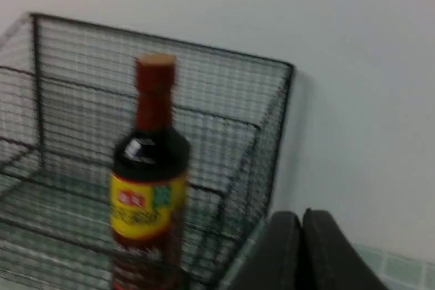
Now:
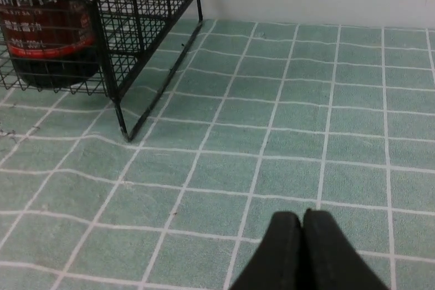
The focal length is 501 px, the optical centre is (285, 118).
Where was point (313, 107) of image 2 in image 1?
out of view
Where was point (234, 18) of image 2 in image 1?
hidden
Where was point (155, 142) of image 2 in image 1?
out of view
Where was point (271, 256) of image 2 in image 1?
on the gripper
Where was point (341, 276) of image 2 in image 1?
on the gripper
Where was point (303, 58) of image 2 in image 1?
out of view
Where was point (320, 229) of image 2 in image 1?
on the gripper
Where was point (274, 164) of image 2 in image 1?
out of view
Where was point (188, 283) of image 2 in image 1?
out of view
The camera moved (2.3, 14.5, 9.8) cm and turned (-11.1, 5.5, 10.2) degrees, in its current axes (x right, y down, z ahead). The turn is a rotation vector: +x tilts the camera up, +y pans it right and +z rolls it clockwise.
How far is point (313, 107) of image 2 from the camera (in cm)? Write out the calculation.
Match in image 1: out of view, so can't triangulate
Depth by eye ~ 45.0 cm
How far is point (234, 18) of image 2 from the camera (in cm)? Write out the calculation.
Match in image 1: hidden, so can't triangulate
Depth by eye ~ 61.2 cm
